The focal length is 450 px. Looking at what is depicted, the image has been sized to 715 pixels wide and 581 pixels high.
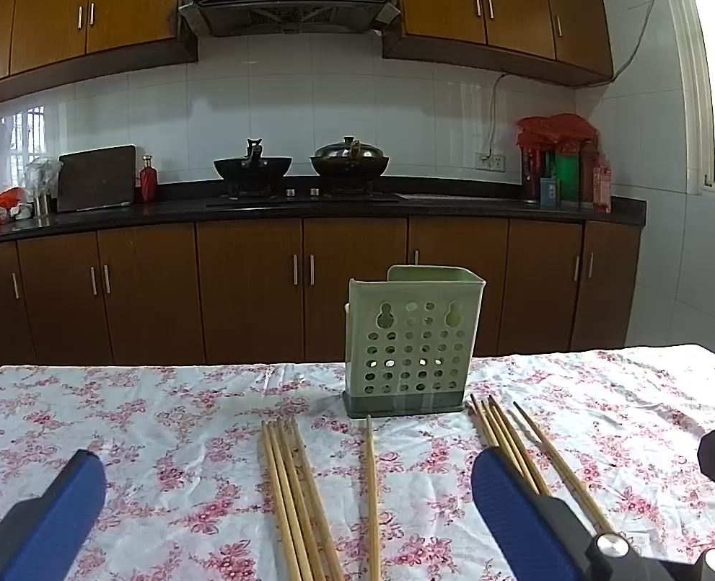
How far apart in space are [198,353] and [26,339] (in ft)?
2.484

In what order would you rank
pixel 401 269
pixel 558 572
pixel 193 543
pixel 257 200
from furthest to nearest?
pixel 257 200 > pixel 401 269 > pixel 193 543 > pixel 558 572

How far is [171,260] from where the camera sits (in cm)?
146.3

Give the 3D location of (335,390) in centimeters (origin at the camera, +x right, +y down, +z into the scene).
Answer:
(-2.3, 11.2, 49.0)

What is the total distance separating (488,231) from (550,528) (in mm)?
1641

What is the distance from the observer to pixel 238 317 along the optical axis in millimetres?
1556

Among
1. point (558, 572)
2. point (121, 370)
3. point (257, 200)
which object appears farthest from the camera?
point (257, 200)

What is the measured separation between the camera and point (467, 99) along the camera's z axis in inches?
80.86

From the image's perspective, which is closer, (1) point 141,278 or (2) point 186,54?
(1) point 141,278

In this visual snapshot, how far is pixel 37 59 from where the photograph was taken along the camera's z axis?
1.338 m

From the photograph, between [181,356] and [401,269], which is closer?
[401,269]

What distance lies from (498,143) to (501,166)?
0.124 meters

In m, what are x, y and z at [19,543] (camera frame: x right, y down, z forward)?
(-0.064, 0.048, 0.056)

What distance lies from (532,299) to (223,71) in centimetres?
169.9

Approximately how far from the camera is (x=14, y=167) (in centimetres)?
174.3

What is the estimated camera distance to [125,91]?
70.10 inches

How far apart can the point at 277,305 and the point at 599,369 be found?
3.905ft

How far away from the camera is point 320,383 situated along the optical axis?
0.505 m

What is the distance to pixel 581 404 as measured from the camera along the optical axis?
472 millimetres

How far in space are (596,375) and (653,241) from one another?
1.551 metres

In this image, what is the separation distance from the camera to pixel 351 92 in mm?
1964

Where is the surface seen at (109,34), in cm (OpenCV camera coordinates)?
(-95.0, -108.7, 138.1)
